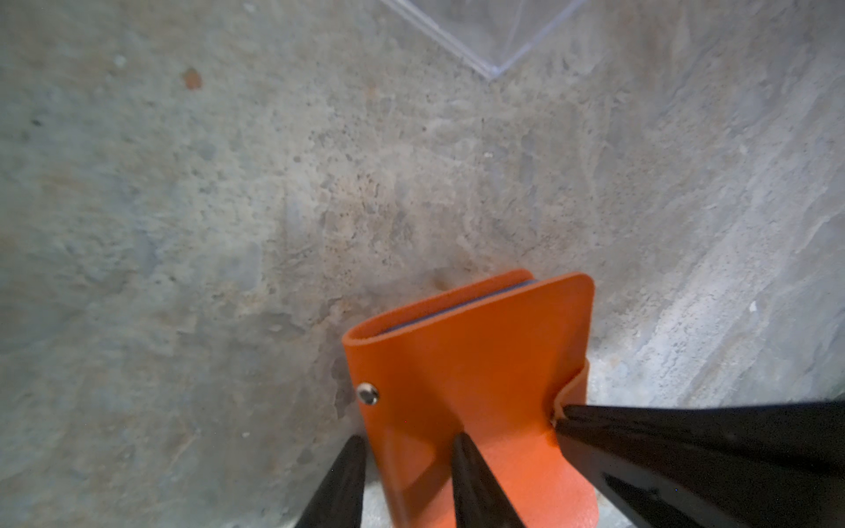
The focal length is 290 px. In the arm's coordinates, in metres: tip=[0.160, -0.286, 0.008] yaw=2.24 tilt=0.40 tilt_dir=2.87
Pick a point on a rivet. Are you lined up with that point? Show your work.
Rivet: pixel (368, 394)
Going straight down, the gripper lands at: (404, 451)
Offset right in the picture: about -0.012 m
Offset up in the picture: about 0.025 m
Picture right, in the arm's axes = (cos(yaw), sin(yaw)) = (cos(2.24), sin(2.24)) = (-0.620, 0.784)
Picture up, in the arm's axes = (-sin(yaw), cos(yaw)) = (-0.784, -0.620)
Move = offset right * picture right + offset up * picture up = -0.012 * (-0.620, 0.784) + 0.025 * (-0.784, -0.620) = (-0.012, -0.025) m
New position = tip + move = (0.160, -0.286) + (-0.012, -0.025) = (0.148, -0.311) m
Distance to move = sqrt((-0.012)^2 + (-0.025)^2) = 0.028 m
Lined up (within 0.02 m)? 0.028 >= 0.02, so no
